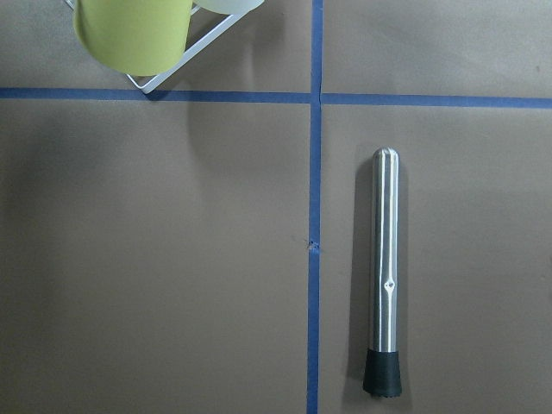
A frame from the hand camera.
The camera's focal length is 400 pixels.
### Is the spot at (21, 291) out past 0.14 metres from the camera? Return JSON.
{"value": true}

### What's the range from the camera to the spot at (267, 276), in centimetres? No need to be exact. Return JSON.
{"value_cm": 36}

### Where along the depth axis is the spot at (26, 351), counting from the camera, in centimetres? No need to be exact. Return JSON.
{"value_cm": 35}

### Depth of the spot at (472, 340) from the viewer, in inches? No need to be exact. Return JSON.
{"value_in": 14}

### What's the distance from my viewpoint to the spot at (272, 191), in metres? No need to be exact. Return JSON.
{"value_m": 0.36}

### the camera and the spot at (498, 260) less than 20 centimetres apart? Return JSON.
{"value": false}

